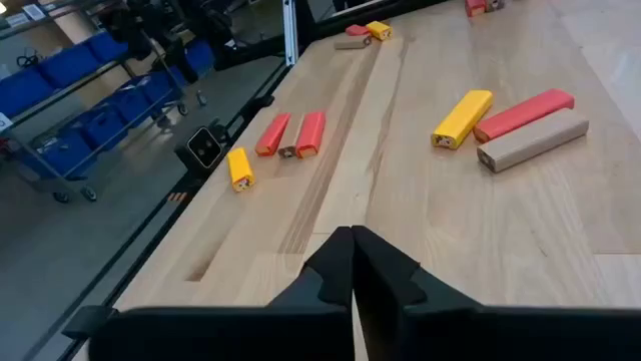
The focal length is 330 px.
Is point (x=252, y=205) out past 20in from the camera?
Nope
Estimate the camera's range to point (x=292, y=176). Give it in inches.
13.6in.
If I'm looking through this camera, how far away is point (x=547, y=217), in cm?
It's about 20.4cm away.
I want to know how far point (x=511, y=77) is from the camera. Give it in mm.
It's roughly 333mm from the lens.
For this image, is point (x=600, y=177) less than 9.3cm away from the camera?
Nope
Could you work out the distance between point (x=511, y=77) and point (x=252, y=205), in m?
About 0.299m.
